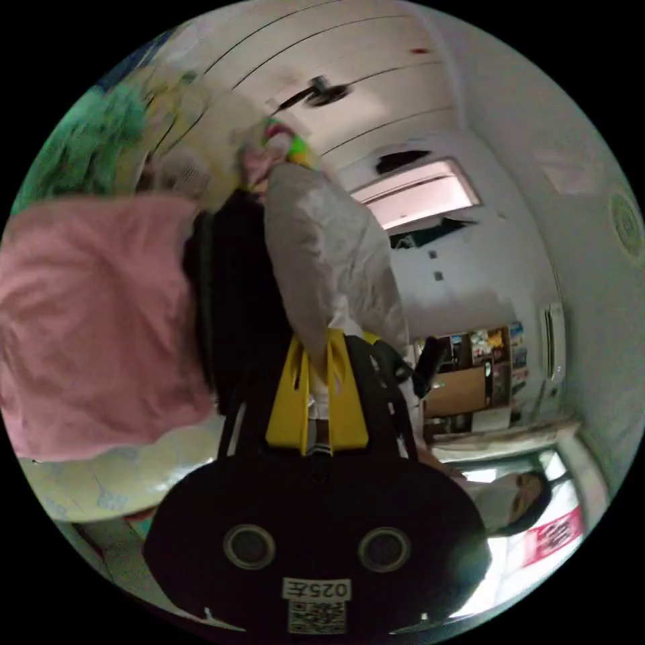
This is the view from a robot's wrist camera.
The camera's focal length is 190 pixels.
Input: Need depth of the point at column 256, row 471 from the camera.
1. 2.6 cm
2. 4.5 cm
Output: 2
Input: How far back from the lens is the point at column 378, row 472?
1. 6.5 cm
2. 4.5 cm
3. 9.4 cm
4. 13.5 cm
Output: 2
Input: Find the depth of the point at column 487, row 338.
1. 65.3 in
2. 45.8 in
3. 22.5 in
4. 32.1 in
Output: 1
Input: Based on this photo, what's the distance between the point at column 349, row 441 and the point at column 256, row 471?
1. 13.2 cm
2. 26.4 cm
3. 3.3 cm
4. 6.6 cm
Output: 3
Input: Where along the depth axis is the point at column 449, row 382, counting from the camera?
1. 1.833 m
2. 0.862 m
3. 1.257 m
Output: 1
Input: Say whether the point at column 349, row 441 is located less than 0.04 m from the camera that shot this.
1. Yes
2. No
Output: 2
